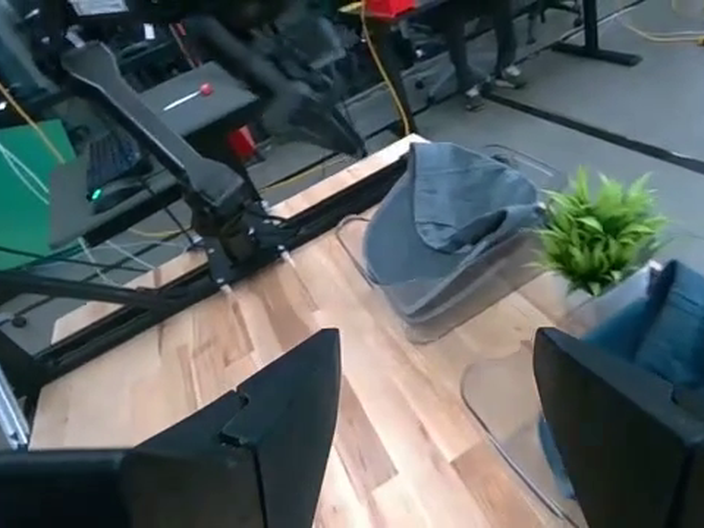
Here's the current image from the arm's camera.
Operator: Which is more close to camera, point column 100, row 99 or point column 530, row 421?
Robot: point column 530, row 421
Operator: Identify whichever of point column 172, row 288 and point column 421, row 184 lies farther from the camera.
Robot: point column 172, row 288
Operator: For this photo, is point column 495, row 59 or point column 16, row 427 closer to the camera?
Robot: point column 16, row 427
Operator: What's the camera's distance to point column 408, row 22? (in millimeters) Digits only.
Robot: 2358
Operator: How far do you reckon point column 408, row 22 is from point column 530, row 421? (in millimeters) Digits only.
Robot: 2365
